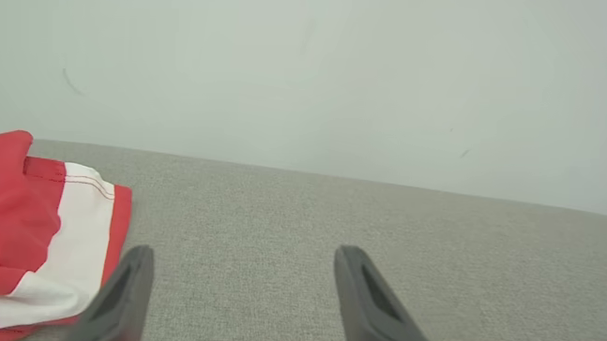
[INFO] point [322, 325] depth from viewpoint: 26.8 cm
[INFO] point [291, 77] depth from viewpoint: 61.2 cm
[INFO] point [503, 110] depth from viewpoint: 66.9 cm
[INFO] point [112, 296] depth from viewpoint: 8.3 cm
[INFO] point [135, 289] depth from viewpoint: 8.5 cm
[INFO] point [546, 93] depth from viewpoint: 66.8 cm
